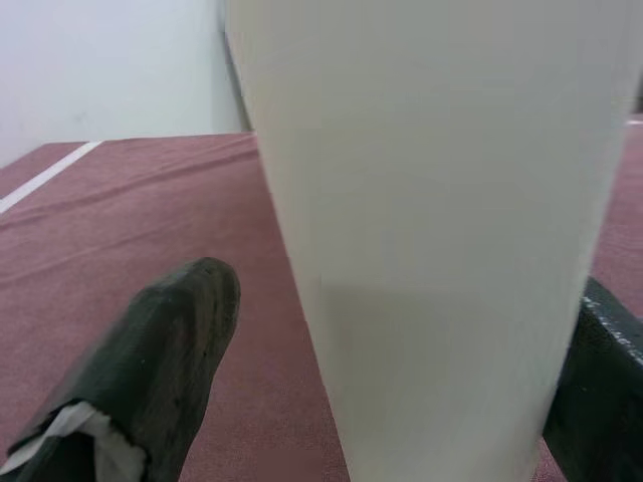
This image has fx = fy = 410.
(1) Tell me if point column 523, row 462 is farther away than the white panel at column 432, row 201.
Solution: yes
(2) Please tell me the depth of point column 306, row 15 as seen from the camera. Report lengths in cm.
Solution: around 4 cm
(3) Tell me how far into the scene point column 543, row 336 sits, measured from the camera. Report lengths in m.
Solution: around 0.06 m
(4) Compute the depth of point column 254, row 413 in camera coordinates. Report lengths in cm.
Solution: around 22 cm
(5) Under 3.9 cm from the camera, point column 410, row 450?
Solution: no
